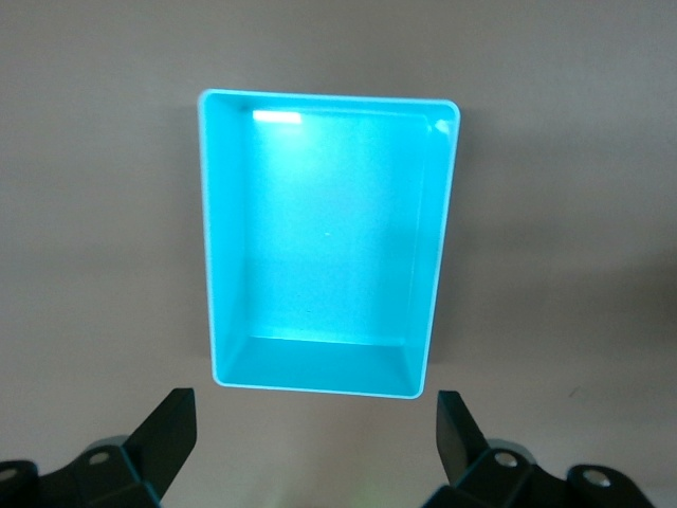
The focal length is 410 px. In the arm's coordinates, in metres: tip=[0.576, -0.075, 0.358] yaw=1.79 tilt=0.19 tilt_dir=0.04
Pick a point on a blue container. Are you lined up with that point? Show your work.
Blue container: at (328, 189)
Where the gripper would land: (343, 228)
Offset right in the image ≈ -0.017 m
Offset up in the image ≈ 0.048 m
Image right, in the arm's axes = (cos(yaw), sin(yaw)) = (cos(1.79), sin(1.79)) = (-0.217, 0.976)
Image up, in the arm's axes = (-sin(yaw), cos(yaw)) = (-0.976, -0.217)
Move = offset right × image right + offset up × image up = -0.017 × (-0.217, 0.976) + 0.048 × (-0.976, -0.217) = (-0.043, -0.027) m
Goal = tip + move = (0.576, -0.075) + (-0.043, -0.027) = (0.533, -0.102) m
Length of the move = √((-0.043)² + (-0.027)²) = 0.051 m
Lined up (within 0.02 m)? 0.051 ≥ 0.02, so no
